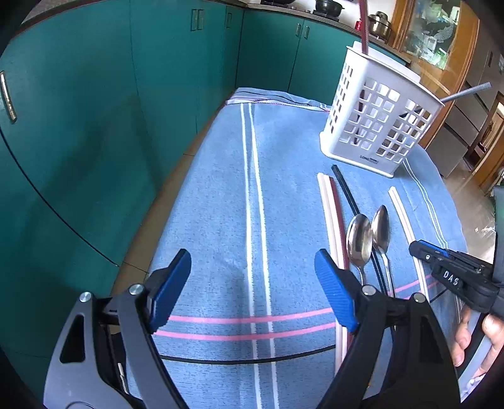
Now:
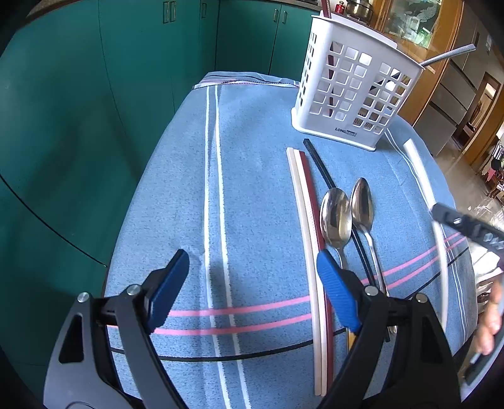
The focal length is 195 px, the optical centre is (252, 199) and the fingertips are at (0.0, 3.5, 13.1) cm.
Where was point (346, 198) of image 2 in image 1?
[369, 224]
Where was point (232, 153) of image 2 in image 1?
[269, 174]
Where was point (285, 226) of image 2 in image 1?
[317, 246]
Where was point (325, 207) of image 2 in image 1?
[352, 232]
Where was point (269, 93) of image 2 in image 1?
[300, 115]
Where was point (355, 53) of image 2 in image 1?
[386, 90]
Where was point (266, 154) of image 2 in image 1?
[299, 178]
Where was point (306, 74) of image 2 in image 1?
[338, 104]
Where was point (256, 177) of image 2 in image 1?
[292, 200]
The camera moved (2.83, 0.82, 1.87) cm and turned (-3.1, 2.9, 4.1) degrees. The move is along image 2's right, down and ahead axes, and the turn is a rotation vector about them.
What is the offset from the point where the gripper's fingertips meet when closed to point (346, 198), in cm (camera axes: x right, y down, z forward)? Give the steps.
Same point in image 1: (369, 224)
Lens distortion: too large to triangulate
Depth ≈ 16.2 cm
Right of the camera ≈ 8.5 cm
Down from the camera ≈ -0.1 cm
Offset = (right, down, depth) - fingertips = (8.5, -0.1, 16.2) - (0.0, 3.5, 13.1) = (8.5, -3.6, 3.1) cm
Between the fingers? no
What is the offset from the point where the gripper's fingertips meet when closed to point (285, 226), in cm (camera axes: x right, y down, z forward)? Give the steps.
Same point in image 1: (317, 246)
Lens distortion: too large to triangulate
Depth ≈ 16.4 cm
Right of the camera = (x - centre x) * depth / focal length = (285 - 252) * 16.4 / 195 = 2.8 cm
Down from the camera = (y - centre y) * depth / focal length = (226 - 199) * 16.4 / 195 = 2.3 cm
Offset = (right, down, depth) - fingertips = (2.8, 2.3, 16.4) - (0.0, 3.5, 13.1) = (2.8, -1.2, 3.3) cm
Between the fingers? no
